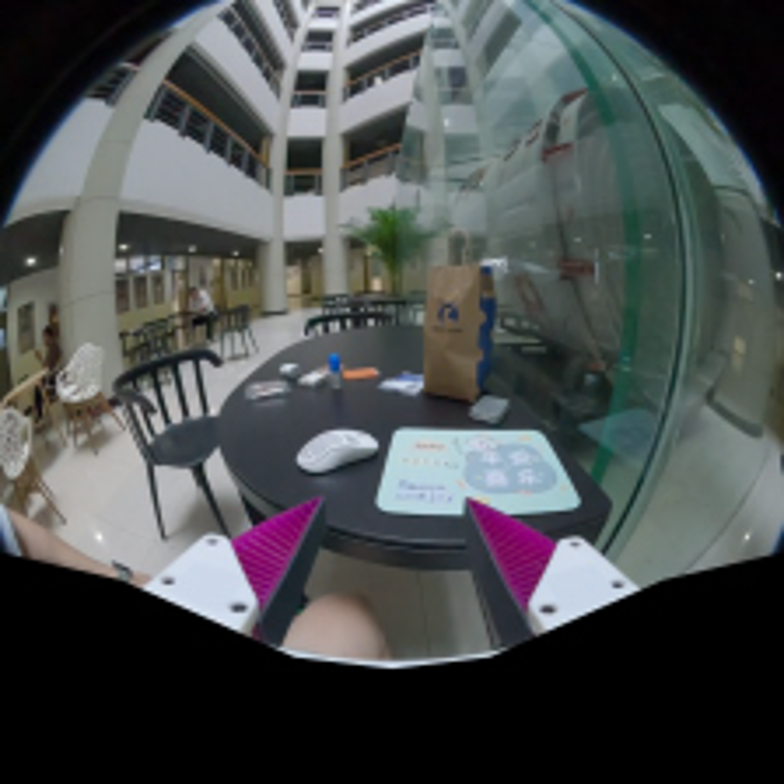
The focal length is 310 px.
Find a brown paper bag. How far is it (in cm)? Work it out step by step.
Location: (460, 334)
Endpoints: (425, 332), (491, 332)
Size in pixels = 491 - 425 = 66 px
True size ~ 14.1 cm
Depth = focal length * true size / size in pixels = 310 * 14.1 / 66 = 66.2 cm
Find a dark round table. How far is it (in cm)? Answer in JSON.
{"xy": [288, 404], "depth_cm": 66.1}
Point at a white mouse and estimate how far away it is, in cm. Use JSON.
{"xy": [337, 446], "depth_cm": 43.3}
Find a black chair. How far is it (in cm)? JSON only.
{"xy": [183, 442], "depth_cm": 104.3}
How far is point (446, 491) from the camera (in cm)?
37.0
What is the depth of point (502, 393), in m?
0.687
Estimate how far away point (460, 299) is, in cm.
58.5
